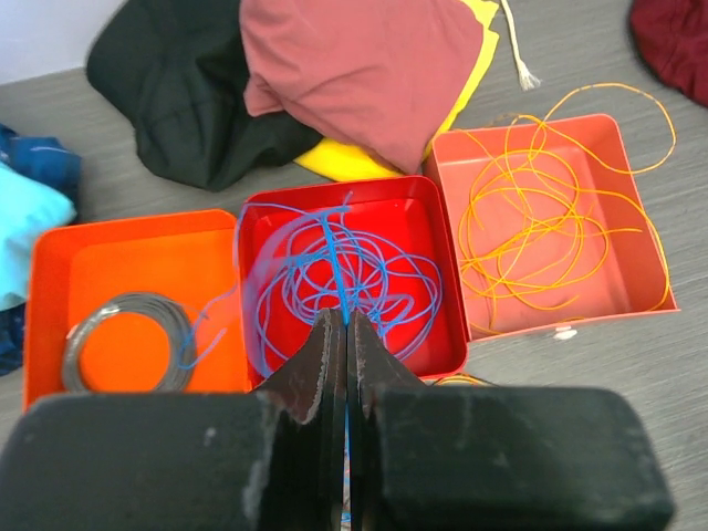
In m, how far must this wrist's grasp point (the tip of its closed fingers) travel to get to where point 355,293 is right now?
0.271

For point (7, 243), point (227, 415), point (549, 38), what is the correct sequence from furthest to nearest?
1. point (549, 38)
2. point (7, 243)
3. point (227, 415)

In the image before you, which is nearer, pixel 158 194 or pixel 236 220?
pixel 236 220

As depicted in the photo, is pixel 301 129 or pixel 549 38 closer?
pixel 301 129

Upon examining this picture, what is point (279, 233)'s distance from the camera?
17.42 inches

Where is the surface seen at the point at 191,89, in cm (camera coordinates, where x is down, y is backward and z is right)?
(-16.1, -38.7, -14.7)

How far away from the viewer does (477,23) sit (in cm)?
42.7

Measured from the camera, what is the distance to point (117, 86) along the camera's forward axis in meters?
0.441

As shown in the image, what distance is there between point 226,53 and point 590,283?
0.416m

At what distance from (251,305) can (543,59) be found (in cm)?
43.1

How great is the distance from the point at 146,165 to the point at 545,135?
0.406m

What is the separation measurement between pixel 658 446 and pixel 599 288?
155 mm

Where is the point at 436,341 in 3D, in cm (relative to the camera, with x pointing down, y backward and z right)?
(7.1, -41.9, 7.8)

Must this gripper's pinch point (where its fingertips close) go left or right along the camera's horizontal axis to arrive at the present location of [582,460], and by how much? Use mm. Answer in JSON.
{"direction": "right", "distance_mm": 20}

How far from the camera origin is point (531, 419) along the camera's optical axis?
33mm

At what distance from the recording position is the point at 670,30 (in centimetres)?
48.6

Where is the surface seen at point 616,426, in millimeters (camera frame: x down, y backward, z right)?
(12, -33, 20)

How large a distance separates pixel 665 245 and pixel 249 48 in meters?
0.450

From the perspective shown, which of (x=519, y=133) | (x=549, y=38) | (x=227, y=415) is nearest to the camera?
(x=227, y=415)

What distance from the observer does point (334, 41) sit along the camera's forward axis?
13.69 inches

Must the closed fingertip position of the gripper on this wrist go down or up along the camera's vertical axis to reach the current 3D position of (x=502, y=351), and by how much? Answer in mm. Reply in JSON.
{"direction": "down", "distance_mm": 63}

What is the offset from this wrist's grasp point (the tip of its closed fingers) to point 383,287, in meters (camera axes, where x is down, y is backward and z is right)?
(0.001, -0.278, 0.031)

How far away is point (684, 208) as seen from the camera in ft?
1.504

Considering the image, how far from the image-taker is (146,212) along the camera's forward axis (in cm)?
45.0

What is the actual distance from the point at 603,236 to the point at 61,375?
0.547m

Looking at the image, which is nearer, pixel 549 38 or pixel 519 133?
pixel 519 133

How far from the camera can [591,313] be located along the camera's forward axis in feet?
1.408
